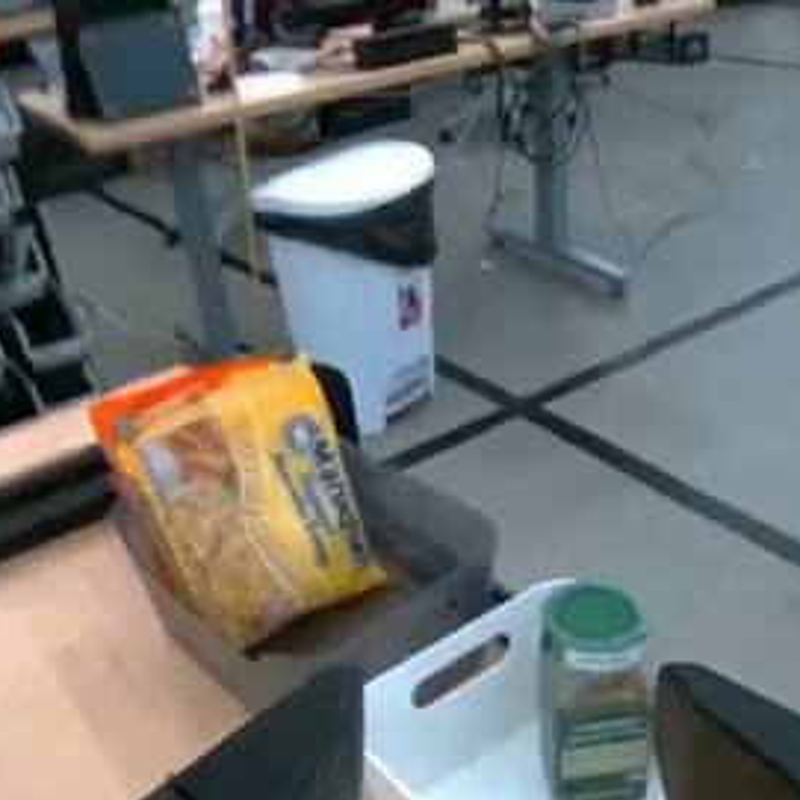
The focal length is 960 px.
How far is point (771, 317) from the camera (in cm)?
278.0
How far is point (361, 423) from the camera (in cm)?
243.5
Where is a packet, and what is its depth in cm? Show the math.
Position in the image: (216, 438)
Edge pixels: (192, 372), (293, 618)
Apparent size = sqrt((293 - 192)^2 + (618 - 372)^2) = 266 px
True size ≈ 14.9 cm
Depth = focal length * true size / apparent size = 960 * 14.9 / 266 = 53.8 cm
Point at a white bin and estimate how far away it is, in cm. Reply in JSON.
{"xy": [340, 211], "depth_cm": 206.9}
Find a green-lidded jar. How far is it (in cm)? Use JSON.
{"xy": [597, 668], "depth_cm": 37.5}
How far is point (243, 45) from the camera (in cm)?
244.6
